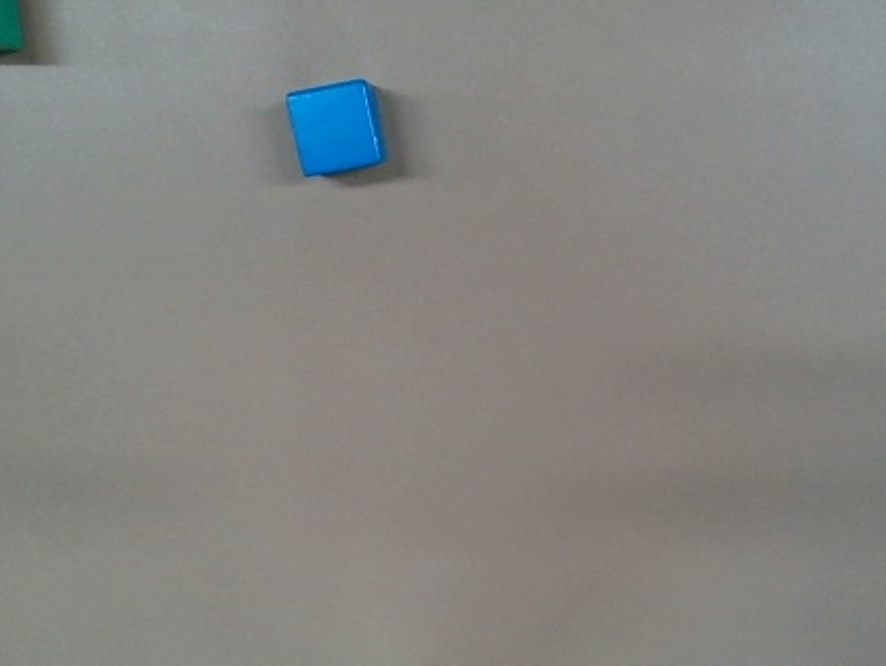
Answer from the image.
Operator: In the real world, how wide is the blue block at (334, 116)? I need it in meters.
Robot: 0.053 m
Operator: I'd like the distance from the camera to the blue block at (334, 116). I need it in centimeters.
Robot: 49.2 cm
